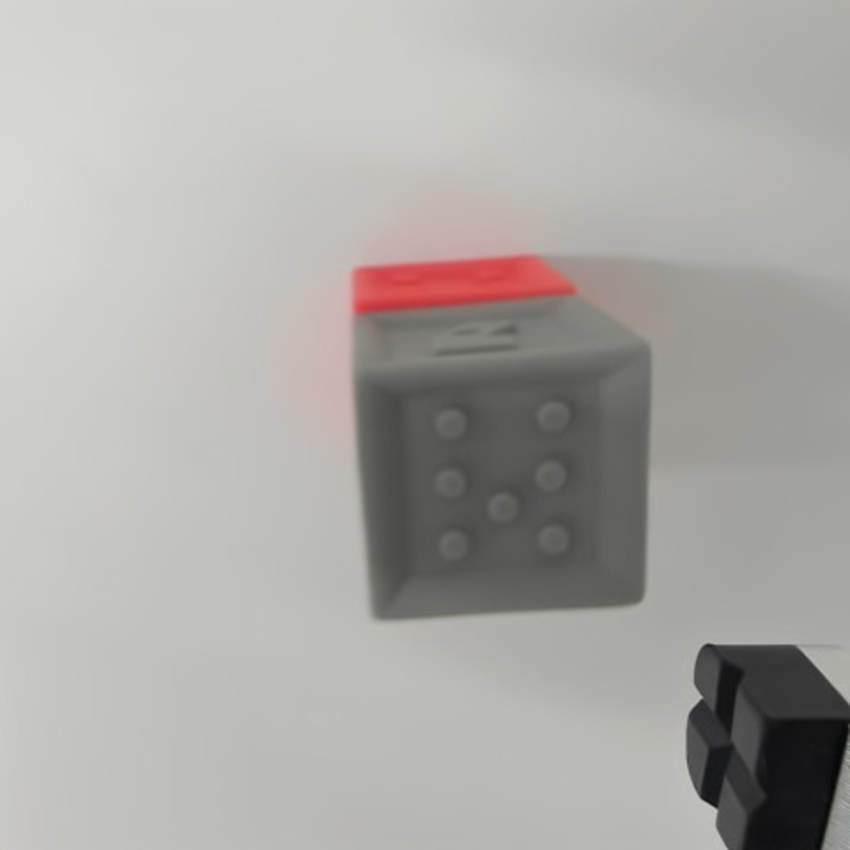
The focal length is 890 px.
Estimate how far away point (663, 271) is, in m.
0.265
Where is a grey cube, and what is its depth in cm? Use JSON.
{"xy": [505, 408], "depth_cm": 17.1}
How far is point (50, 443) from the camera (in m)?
0.281
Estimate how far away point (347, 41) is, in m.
0.248
